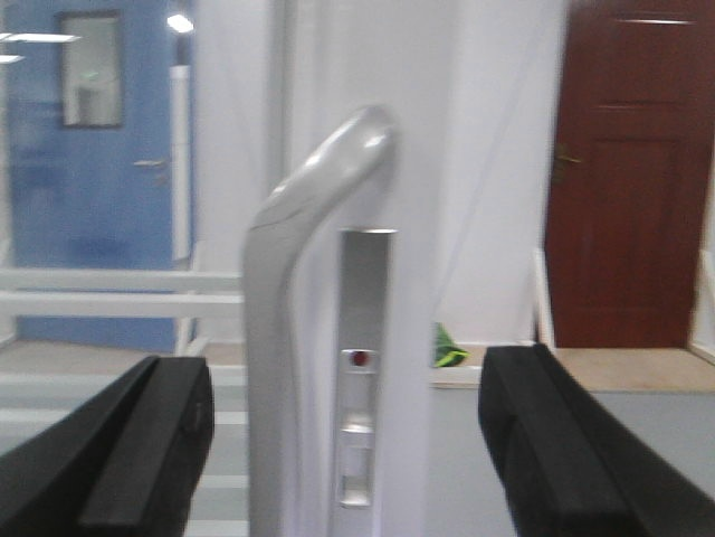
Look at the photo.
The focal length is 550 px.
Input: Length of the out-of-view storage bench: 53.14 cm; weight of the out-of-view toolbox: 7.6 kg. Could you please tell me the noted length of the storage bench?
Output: The storage bench's noted length is 53.14 cm.
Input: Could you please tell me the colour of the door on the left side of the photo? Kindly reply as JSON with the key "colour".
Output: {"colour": "blue"}
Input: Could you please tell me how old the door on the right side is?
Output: I'm sorry, but I can't tell the door's age from a photo.
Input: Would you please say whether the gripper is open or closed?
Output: The gripper is open.
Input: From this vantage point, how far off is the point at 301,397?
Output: 11.5in
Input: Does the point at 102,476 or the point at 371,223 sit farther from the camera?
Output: the point at 371,223
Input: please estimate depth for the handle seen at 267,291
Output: 9.4in
